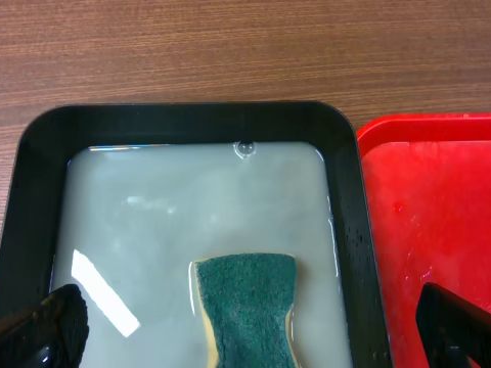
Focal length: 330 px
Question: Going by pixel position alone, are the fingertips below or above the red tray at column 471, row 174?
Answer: Below.

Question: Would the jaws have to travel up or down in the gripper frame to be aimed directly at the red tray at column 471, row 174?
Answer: Down.

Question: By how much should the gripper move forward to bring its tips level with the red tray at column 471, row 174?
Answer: Approximately 0.138 metres.

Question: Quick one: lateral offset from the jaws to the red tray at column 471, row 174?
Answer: Right by 0.152 metres.

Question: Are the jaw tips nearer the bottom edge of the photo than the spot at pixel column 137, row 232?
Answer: Yes.

